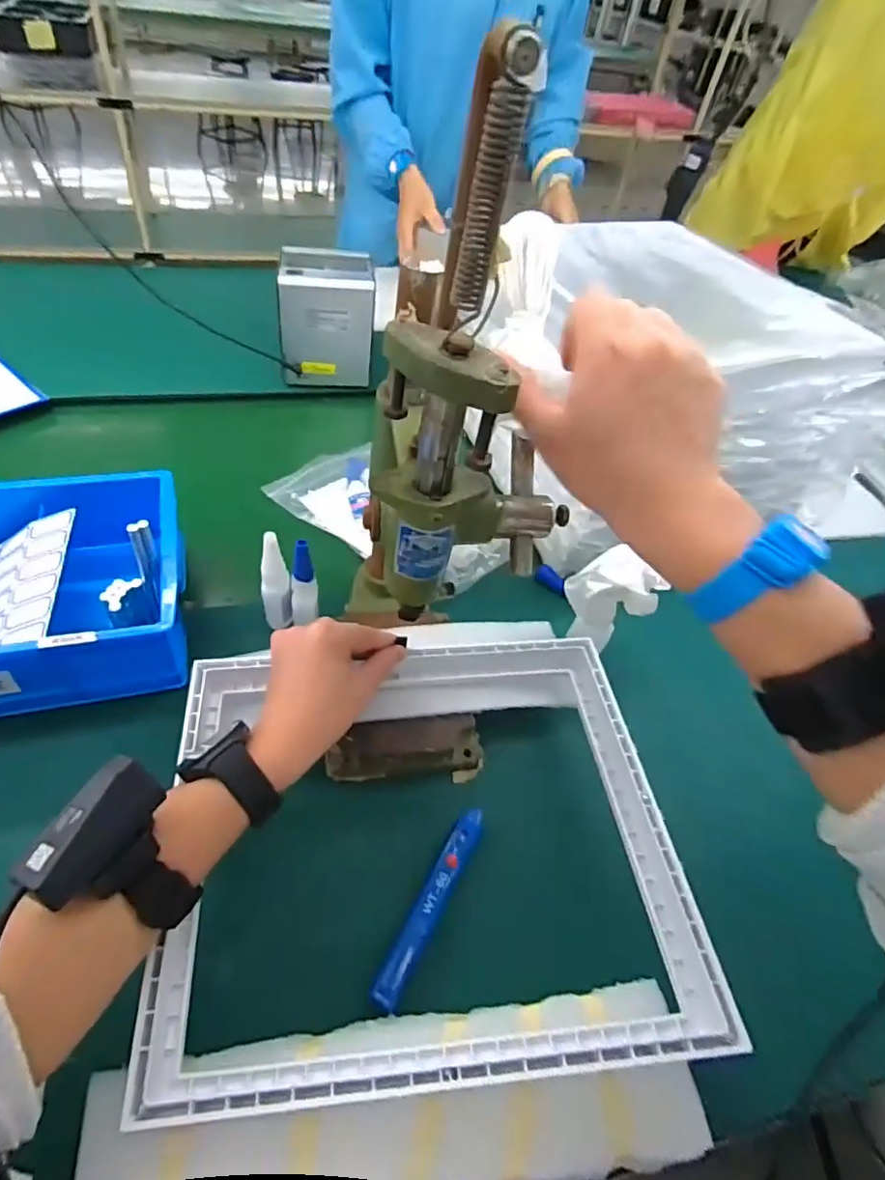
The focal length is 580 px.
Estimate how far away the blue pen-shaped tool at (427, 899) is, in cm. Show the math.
Opposite edges: (477, 809), (377, 1010)
Real size across the view ≈ 15.7 cm
Apparent size = √((477 - 377)² + (1010 - 809)²) = 225 px
Distance = focal length × real size / apparent size = 580 × 15.7 / 225 = 40.5 cm
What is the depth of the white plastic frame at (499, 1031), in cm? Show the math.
Opposite edges: (131, 1043), (750, 1043)
Real size across the view ≈ 42.3 cm
Apparent size = 750 - 131 = 619 px
Distance = focal length × real size / apparent size = 580 × 42.3 / 619 = 39.6 cm
